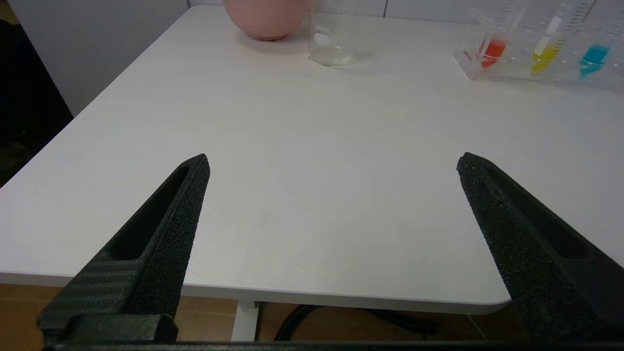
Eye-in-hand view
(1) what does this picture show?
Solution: it shows a gripper's view of a mostly empty white table with a few containers and some colored tubes along the far side.
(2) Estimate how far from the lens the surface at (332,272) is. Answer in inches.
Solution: about 8.9 inches
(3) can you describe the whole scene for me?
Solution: a white table takes up most of the view, with two black gripper fingers reaching in from the bottom corners. at the far edge there's a rounded pink container, a clear glass-like container and a clear rack holding tubes with red, yellow and blue contents. below the table you can see a brown tiled floor and a black cable.
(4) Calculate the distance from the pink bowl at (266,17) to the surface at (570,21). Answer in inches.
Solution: about 16.5 inches
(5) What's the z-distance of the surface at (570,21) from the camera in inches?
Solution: about 16.5 inches
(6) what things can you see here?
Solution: a white table, a pink container, a clear container, a clear rack with colored tubes, black gripper fingers, and a black cable on the floor.
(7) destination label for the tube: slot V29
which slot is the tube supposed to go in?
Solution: slot V29
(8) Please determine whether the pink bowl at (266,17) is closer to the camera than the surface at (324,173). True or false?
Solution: false
